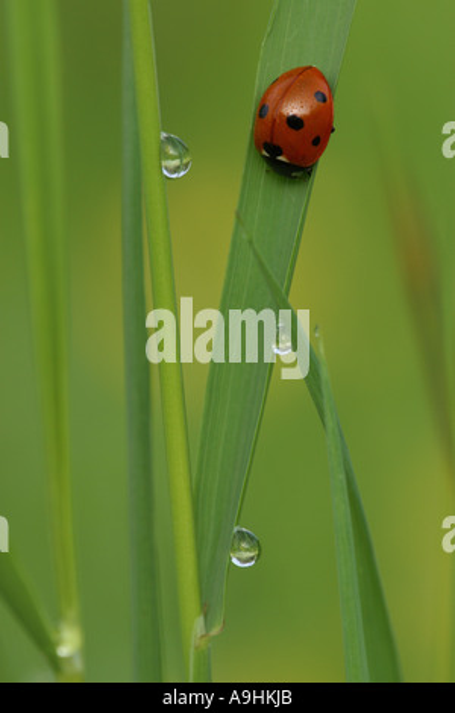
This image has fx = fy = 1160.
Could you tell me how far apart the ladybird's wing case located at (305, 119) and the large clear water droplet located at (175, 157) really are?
2.0 centimetres
